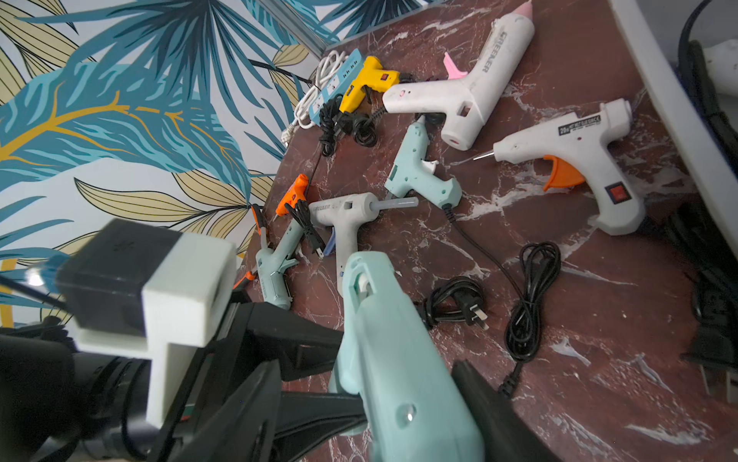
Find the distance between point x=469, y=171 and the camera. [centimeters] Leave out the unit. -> 31.5
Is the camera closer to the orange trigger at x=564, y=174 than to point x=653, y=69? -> no
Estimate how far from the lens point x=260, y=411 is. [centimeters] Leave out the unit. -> 8.0
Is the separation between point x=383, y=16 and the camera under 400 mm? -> no
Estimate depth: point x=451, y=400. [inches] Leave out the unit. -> 2.8
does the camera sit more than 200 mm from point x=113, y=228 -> no
